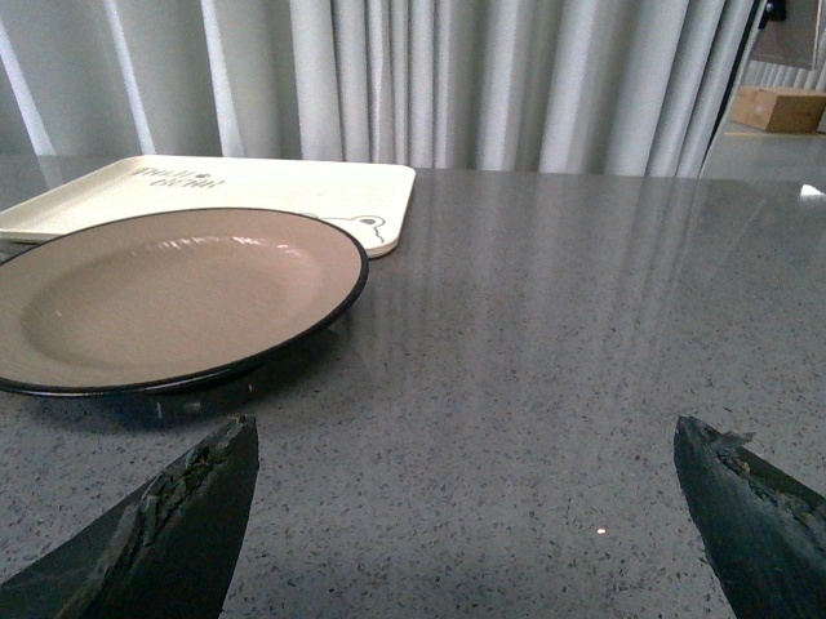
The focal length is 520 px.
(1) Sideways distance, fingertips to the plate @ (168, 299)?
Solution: left by 6.6 inches
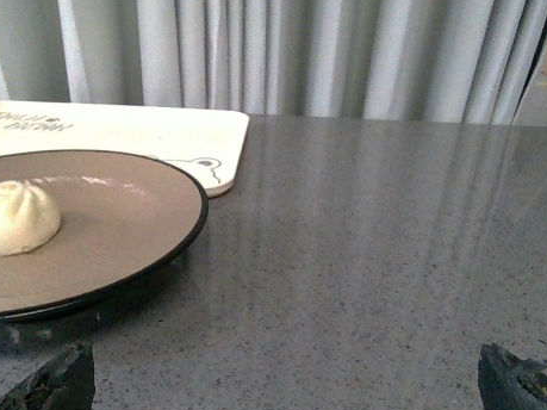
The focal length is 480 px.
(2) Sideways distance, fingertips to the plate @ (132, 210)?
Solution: left by 3.4 inches
